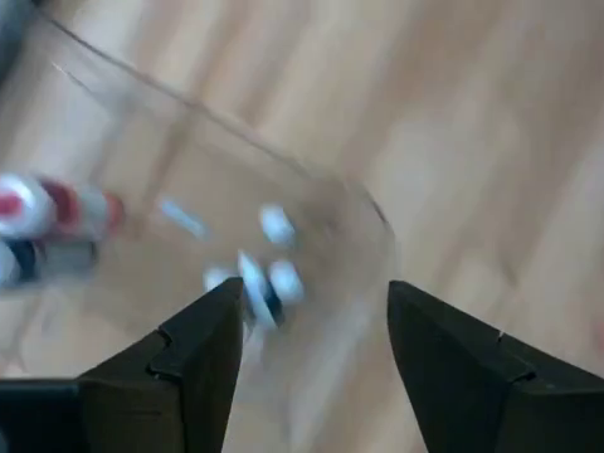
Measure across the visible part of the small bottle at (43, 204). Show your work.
Real size ≈ 3.1 cm
Edges: (43, 235), (44, 179)
Apparent size = √((44 − 43)² + (235 − 179)²) = 56 px
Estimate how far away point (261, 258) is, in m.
0.302
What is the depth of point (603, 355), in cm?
29.5
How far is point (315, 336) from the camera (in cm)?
30.1
